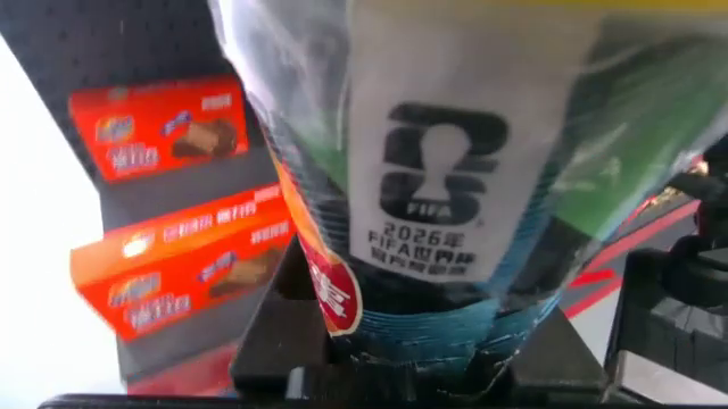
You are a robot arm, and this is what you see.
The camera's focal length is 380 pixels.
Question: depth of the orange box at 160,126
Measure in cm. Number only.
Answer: 39.5

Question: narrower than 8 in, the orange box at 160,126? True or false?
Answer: True

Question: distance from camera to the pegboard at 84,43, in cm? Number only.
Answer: 34.3

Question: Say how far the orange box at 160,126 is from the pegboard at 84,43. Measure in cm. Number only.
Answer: 9.2

